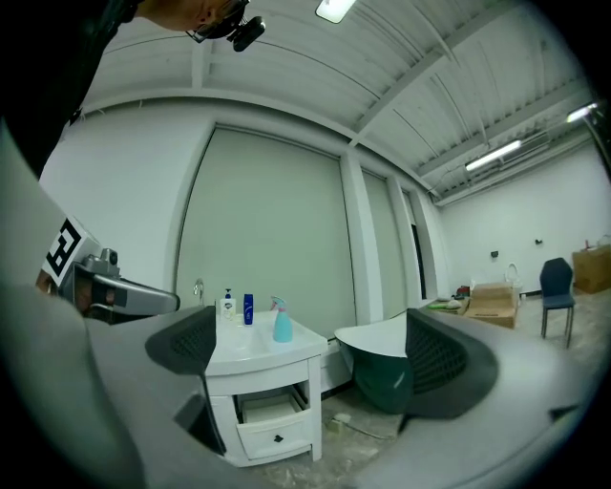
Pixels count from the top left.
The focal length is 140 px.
distance from camera to the point at column 256, row 179? (in m) Reply in plain English. It's roughly 1.20 meters from the lens.
I need the depth offset of the point at column 438, row 282 relative to the point at column 229, row 137, please. (in m) Reply in plain English. About 0.82 meters.
If I'm looking through this camera, how far away is the point at column 414, row 238? (in m) Reply in plain English. Around 2.32 meters.
